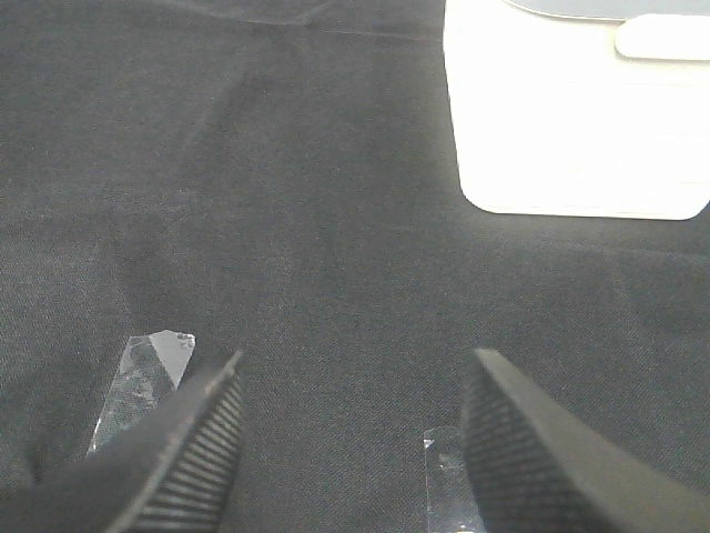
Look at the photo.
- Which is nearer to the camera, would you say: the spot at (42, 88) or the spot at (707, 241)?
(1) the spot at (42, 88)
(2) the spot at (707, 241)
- 2
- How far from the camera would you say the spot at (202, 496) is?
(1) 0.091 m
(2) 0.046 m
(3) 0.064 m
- 1
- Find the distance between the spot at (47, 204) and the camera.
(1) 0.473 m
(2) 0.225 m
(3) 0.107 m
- 1
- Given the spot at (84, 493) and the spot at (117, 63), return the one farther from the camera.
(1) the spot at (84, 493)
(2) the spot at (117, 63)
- 2
